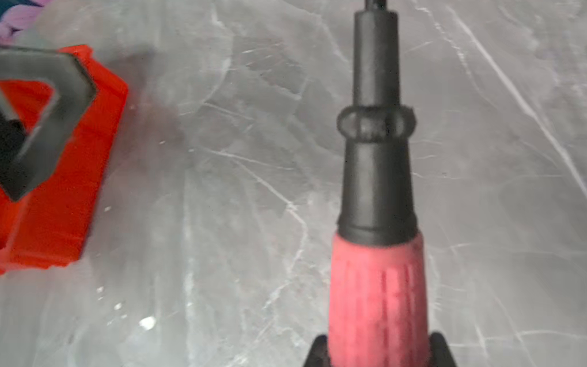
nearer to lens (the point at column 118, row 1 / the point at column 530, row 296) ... point at column 530, row 296
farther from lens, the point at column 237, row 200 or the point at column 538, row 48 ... point at column 237, row 200
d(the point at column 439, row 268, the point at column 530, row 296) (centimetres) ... 5.5
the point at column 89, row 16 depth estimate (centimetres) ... 55.9
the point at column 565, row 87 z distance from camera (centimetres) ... 24.0
